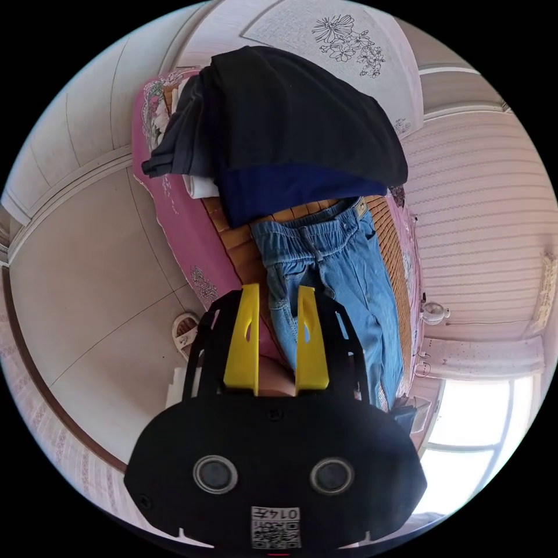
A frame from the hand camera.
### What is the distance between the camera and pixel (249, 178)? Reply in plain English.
Maybe 5.4 inches.

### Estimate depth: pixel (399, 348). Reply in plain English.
Around 25.6 inches.

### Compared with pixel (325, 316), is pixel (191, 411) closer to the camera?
yes

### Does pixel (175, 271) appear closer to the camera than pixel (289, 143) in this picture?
no

